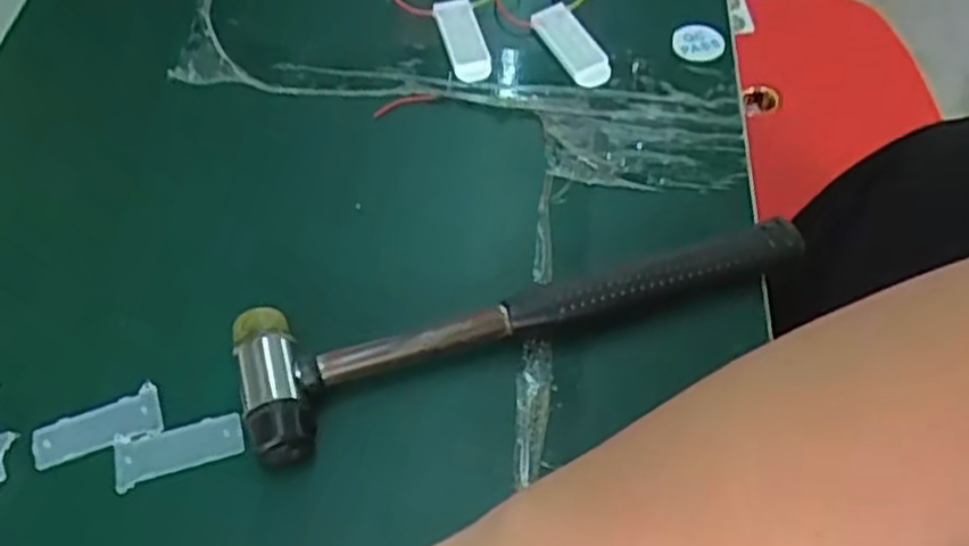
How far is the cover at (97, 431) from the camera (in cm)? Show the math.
Opposite edges: (31, 447), (160, 404)
Real size parallel to the image plane ≈ 5.3 cm
Size in pixels = √((160 - 31)² + (447 - 404)²) = 136 px
Focal length ≈ 830 px
Depth = focal length · real size / size in pixels = 830 · 5.3 / 136 = 32.3 cm
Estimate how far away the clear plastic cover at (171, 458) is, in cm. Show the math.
Opposite edges: (114, 471), (243, 434)
Real size parallel to the image plane ≈ 5.1 cm
Size in pixels = √((243 - 114)² + (471 - 434)²) = 134 px
Depth = focal length · real size / size in pixels = 830 · 5.1 / 134 = 31.6 cm
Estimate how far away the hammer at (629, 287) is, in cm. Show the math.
Opposite edges: (234, 348), (803, 251)
Real size parallel to the image plane ≈ 23.8 cm
Size in pixels = √((803 - 234)² + (348 - 251)²) = 577 px
Depth = focal length · real size / size in pixels = 830 · 23.8 / 577 = 34.2 cm
